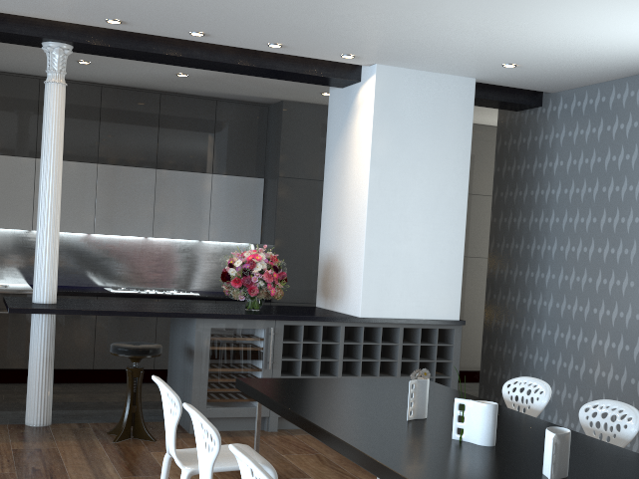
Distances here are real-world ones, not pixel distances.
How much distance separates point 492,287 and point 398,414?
4710mm

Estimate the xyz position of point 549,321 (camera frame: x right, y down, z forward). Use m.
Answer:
(2.04, 0.73, 7.81)

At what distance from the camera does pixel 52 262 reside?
670 centimetres

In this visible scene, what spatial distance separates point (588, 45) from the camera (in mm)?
6132

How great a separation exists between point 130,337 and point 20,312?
2588mm

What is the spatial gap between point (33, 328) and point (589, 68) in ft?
15.4

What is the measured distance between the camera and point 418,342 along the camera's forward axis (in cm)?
747

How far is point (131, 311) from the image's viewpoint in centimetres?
650

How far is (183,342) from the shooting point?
7.07m

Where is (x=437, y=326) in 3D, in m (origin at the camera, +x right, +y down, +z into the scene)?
(1.00, 0.74, 7.51)

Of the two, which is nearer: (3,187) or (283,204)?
(3,187)

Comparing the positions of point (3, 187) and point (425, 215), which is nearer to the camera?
point (425, 215)

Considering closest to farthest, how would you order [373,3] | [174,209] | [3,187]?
[373,3] < [3,187] < [174,209]

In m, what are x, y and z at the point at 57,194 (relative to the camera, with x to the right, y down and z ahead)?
(-1.98, -0.34, 6.71)

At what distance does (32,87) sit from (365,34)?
4053 millimetres

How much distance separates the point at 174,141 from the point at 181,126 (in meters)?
0.18

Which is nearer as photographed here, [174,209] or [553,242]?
[553,242]

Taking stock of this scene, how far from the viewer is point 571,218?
25.0 feet

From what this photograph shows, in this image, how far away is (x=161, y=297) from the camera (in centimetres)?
884

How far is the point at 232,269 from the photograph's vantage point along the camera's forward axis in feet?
23.1

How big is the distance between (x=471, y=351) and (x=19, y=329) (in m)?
4.97

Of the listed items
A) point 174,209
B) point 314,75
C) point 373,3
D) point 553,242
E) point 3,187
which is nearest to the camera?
point 373,3

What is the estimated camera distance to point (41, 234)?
6675 millimetres
